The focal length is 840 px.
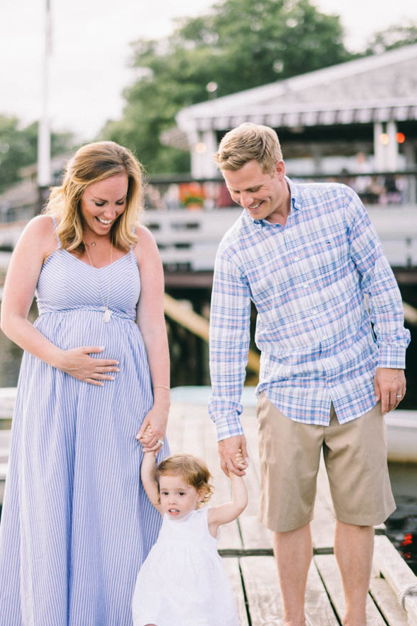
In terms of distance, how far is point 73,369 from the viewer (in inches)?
106

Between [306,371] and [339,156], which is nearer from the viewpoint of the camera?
[306,371]

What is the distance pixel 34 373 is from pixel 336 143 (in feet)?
49.5

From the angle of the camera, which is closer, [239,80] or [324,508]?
[324,508]

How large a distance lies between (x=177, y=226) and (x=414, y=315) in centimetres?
517

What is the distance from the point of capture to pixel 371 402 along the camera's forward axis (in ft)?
8.74

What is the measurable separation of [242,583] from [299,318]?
4.98ft

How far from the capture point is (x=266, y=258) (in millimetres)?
2652

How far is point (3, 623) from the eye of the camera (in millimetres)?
2756

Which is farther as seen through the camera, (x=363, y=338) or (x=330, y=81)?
(x=330, y=81)

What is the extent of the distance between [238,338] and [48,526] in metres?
0.85

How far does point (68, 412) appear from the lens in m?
2.73

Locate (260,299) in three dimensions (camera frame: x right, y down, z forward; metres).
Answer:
(0.16, -0.04, 2.69)

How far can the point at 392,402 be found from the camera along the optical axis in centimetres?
266

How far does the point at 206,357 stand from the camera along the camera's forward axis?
53.0 ft

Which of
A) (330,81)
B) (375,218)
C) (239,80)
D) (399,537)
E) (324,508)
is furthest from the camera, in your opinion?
(239,80)

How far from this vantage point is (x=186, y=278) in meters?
12.6

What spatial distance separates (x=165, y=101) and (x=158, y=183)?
26642 millimetres

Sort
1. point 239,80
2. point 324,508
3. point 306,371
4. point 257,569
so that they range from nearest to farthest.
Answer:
point 306,371 < point 257,569 < point 324,508 < point 239,80

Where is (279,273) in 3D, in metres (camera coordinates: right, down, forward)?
(0.22, -0.13, 2.64)

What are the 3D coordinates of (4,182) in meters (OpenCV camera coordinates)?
(-16.09, -10.27, 66.03)

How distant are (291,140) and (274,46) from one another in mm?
22894

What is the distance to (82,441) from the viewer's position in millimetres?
2716
